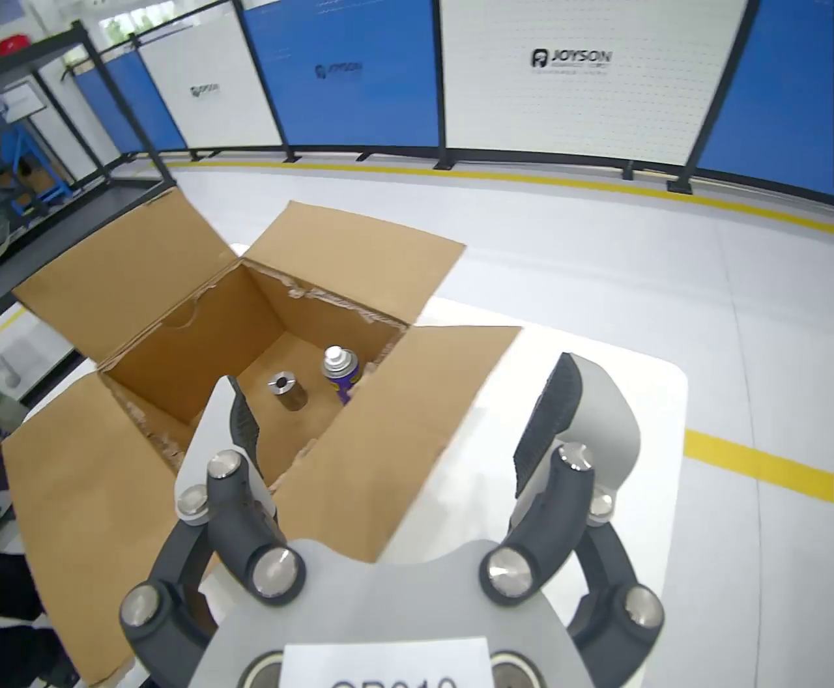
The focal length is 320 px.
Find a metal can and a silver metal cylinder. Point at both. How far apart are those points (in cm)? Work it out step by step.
Metal can: pixel (340, 366), depth ≈ 37.1 cm
Silver metal cylinder: pixel (282, 386), depth ≈ 44.4 cm
Offset in the image plane ≈ 9.8 cm
Depth offset = 44.4 - 37.1 = 7.3 cm
Total distance = √(offset in the image plane² + depth offset²) = √(9.8² + 7.3²) = 12.2 cm
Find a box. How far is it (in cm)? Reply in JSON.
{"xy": [154, 297], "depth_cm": 40.4}
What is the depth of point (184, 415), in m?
0.478
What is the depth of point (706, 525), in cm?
80.3
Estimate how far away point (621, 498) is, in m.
0.339
